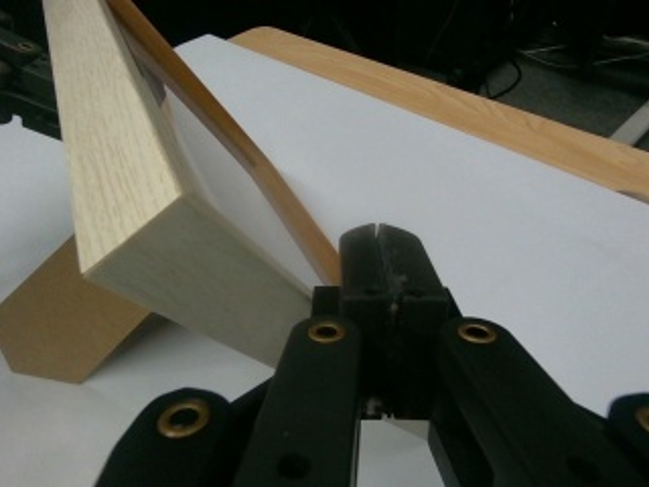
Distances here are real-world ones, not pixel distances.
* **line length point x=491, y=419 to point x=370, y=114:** 0.40 m
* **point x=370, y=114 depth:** 0.43 m
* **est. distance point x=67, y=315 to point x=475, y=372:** 0.23 m
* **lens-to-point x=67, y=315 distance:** 0.23 m
